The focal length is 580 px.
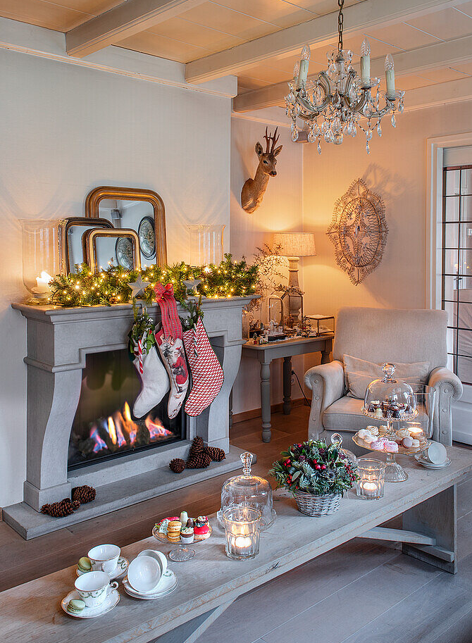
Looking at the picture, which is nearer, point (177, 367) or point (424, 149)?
point (177, 367)

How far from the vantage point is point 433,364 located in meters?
3.97

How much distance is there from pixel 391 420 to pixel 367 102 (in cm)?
145

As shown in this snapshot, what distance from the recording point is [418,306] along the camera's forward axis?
4.56 metres

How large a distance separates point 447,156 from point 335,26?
188cm

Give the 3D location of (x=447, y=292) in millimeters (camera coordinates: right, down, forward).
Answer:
(1621, -223, 4447)

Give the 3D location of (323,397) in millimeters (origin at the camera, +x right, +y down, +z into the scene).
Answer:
(575, 498, 3834)

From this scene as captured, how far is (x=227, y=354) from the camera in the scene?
386cm

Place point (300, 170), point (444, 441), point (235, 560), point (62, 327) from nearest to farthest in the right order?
point (235, 560) < point (62, 327) < point (444, 441) < point (300, 170)

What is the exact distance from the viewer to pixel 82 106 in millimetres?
3278

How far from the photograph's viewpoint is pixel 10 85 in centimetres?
298

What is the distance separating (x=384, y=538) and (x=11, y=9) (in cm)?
303

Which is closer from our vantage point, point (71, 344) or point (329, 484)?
point (329, 484)

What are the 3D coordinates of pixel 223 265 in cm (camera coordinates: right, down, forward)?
(-8, -37, 375)

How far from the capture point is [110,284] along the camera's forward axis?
10.4ft

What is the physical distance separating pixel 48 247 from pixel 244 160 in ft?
7.07

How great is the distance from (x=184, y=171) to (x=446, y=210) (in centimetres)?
204

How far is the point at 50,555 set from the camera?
278 cm

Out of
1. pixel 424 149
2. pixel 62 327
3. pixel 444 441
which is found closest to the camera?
pixel 62 327

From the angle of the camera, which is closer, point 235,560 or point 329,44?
point 235,560

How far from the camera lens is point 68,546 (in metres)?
2.86

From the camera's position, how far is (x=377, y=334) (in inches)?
164

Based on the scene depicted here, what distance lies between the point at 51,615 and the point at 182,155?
9.54 feet
